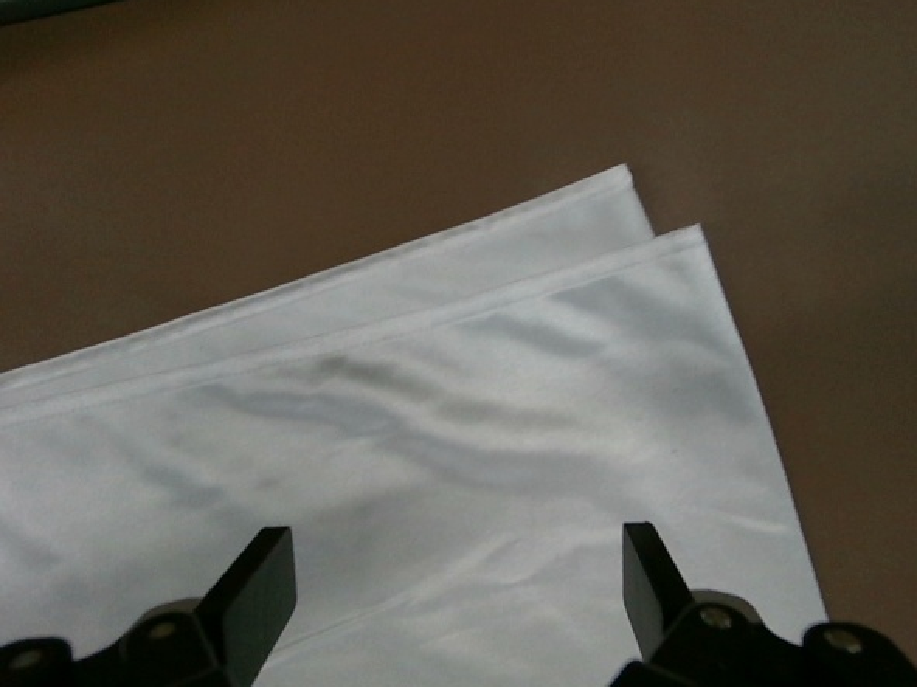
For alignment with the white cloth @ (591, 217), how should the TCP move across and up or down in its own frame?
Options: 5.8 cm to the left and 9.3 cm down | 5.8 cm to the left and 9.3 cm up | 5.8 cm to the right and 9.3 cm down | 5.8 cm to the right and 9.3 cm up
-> 5.8 cm to the right and 9.3 cm up
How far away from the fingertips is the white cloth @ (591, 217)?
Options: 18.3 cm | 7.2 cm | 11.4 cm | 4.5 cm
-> 18.3 cm
